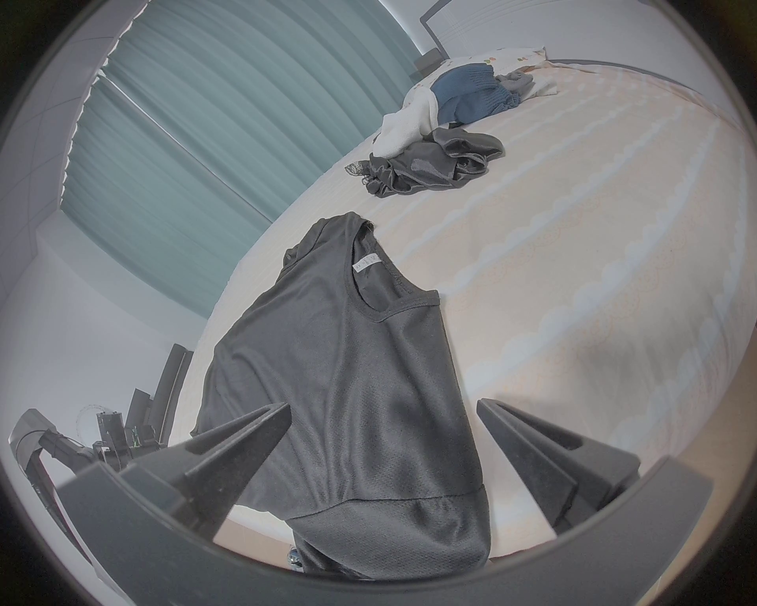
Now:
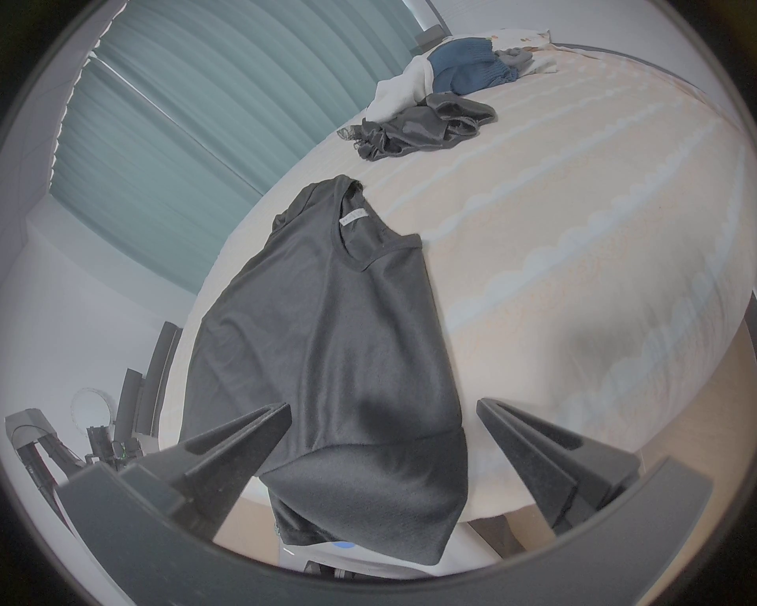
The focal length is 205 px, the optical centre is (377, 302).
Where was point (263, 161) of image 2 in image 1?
[271, 188]
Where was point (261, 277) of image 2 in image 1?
[274, 315]
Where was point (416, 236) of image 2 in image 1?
[435, 292]
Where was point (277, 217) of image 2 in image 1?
[288, 251]
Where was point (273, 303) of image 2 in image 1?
[288, 345]
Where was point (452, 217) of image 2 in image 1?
[467, 270]
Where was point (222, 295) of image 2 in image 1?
[233, 327]
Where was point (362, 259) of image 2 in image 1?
[377, 308]
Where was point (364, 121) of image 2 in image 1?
[372, 156]
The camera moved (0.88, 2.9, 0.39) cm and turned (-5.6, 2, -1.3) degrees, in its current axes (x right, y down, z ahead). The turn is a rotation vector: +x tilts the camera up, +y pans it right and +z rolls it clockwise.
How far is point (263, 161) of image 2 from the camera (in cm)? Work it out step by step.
Same point in image 1: (271, 188)
Lens distortion: too large to triangulate
Estimated depth ≈ 120.6 cm
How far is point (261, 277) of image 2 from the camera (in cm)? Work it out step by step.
Same point in image 1: (274, 315)
Lens distortion: too large to triangulate
Estimated depth ≈ 33.0 cm
